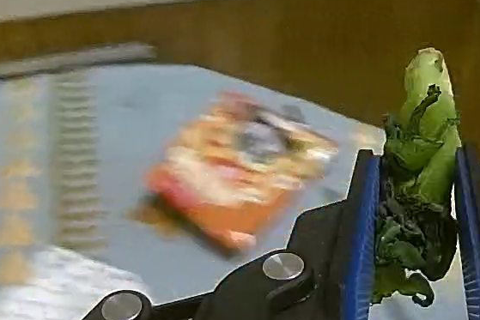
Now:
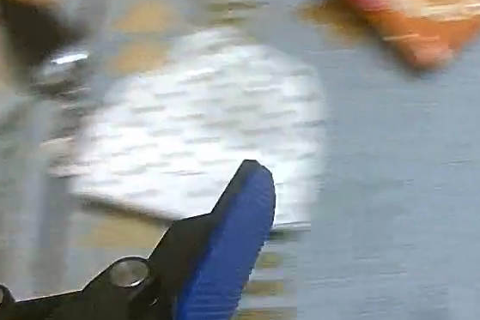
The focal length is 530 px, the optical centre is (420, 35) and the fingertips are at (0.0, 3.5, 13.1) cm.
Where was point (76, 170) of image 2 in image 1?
out of view
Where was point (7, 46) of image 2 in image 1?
out of view
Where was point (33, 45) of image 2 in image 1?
out of view
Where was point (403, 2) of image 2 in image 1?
[213, 192]
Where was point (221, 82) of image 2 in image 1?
[73, 291]
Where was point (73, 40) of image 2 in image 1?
out of view
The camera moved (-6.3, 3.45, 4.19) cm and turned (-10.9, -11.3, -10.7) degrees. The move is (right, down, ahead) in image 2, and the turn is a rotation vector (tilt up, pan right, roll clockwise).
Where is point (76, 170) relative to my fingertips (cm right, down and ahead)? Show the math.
Same point in image 1: out of view, so can't triangulate
Depth by eye ≈ 16.4 cm
Right of the camera ≈ -13.0 cm
Down from the camera ≈ 5.1 cm
From the fingertips = (right, down, depth) - fingertips = (-13.0, 5.1, 16.4) - (0.0, 3.5, 13.1) = (-13.0, 1.6, 3.3) cm
Would closing now pinch that exact spot? no
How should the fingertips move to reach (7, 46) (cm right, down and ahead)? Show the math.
Same point in image 1: out of view, so can't triangulate
Depth by eye ≈ 18.4 cm
Right of the camera ≈ -18.6 cm
Down from the camera ≈ 0.5 cm
From the fingertips = (right, down, depth) - fingertips = (-18.6, 0.5, 18.4) - (0.0, 3.5, 13.1) = (-18.6, -3.0, 5.3) cm
Would closing now pinch that exact spot? no
